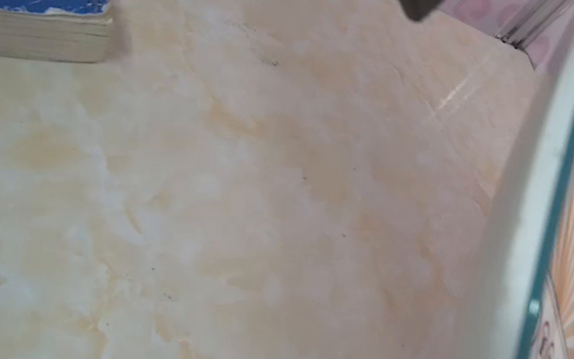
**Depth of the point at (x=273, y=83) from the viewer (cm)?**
~39.8 cm

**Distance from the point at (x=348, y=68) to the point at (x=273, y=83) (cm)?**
~8.6 cm

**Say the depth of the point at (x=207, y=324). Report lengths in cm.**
~28.2 cm

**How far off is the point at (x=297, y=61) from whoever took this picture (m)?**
~0.424 m

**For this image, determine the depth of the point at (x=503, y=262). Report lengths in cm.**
~6.0 cm

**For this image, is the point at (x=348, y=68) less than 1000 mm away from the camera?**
yes

